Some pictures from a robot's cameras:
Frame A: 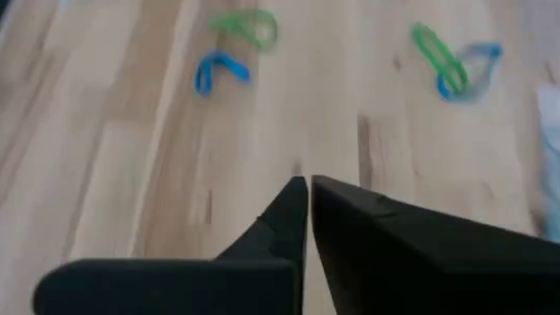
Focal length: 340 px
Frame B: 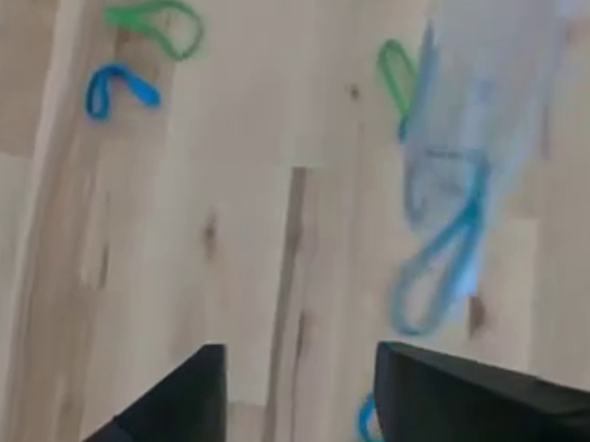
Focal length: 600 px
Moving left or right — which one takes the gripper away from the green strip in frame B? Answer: right
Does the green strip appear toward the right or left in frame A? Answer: right
